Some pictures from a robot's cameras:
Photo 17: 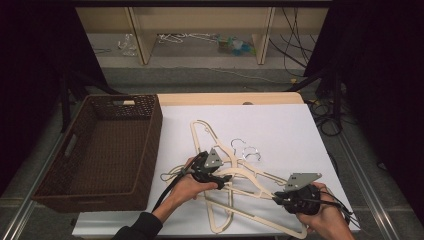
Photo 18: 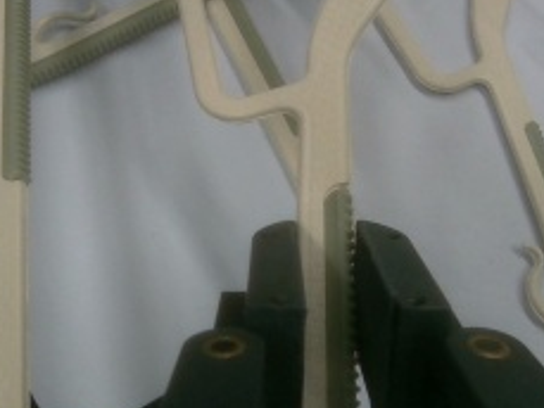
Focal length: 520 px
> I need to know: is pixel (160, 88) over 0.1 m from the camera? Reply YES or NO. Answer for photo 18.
YES
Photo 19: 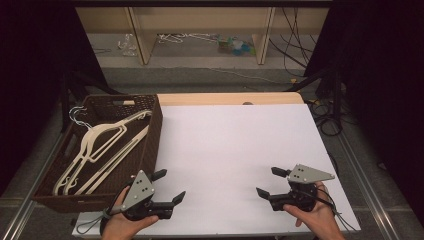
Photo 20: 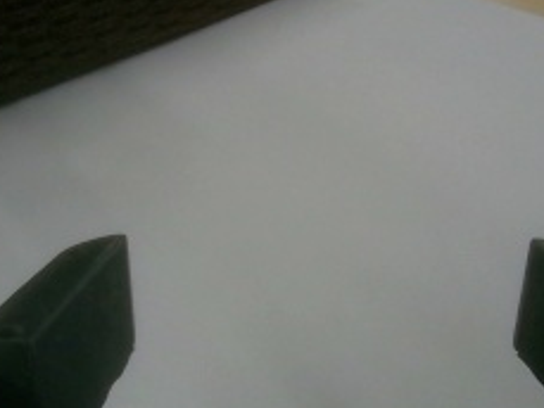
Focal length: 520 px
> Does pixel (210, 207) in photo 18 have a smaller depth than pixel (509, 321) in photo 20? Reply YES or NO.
YES
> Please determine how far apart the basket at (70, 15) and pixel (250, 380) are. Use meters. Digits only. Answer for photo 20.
0.294
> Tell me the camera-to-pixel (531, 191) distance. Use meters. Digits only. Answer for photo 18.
0.175
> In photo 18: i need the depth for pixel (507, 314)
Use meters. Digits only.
0.161
